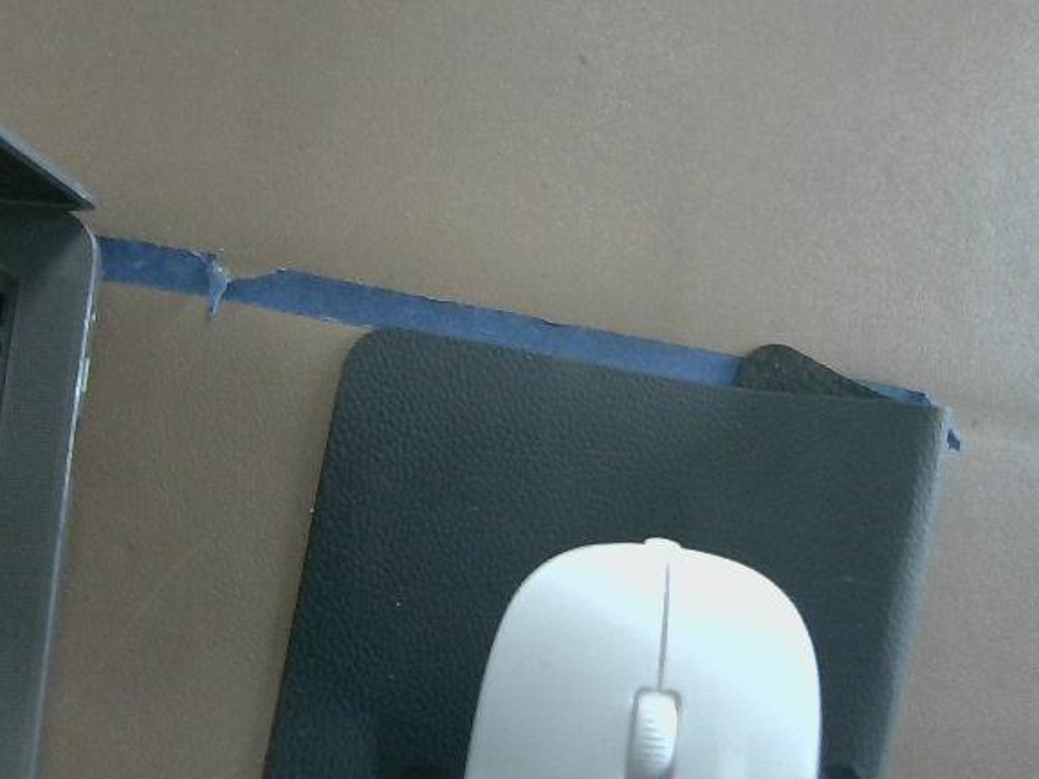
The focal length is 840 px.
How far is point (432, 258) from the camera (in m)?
0.201
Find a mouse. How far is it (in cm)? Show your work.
Position in the image: (648, 660)
Edges: (489, 659), (814, 659)
Size in the image = 814 − 489 = 325 px
True size ≈ 5.3 cm
Distance from the camera = focal length × true size ÷ size in the image = 840 × 5.3 ÷ 325 = 13.7 cm
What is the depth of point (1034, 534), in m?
0.228
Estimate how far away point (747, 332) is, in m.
0.218
